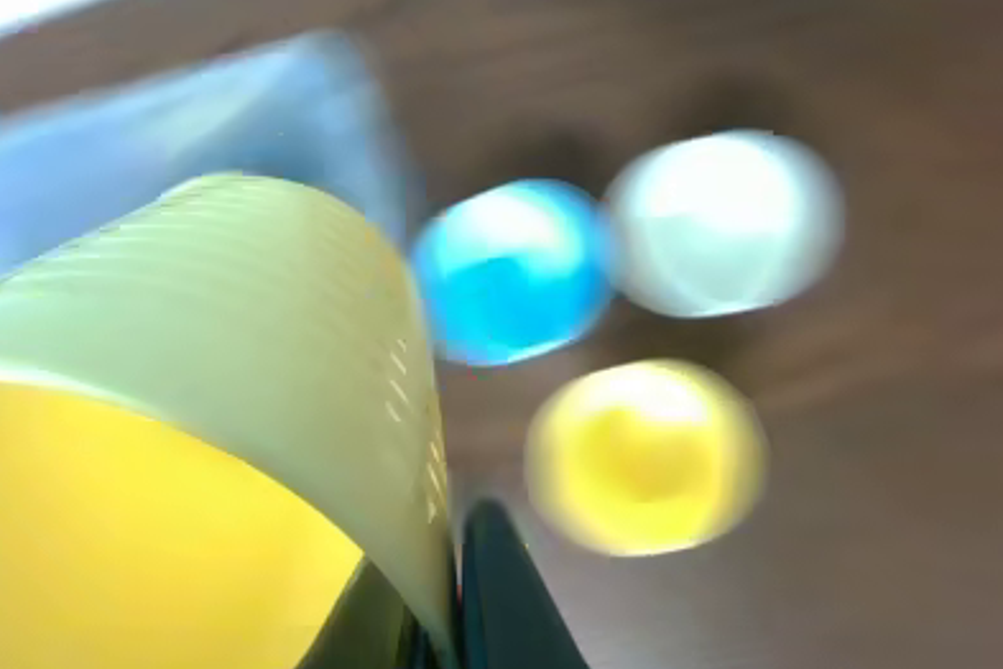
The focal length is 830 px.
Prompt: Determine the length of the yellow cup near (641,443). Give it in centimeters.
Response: Somewhere around 11.5 cm.

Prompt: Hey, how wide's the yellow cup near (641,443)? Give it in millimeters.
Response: About 73 mm.

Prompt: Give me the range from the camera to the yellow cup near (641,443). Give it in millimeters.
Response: 348 mm from the camera.

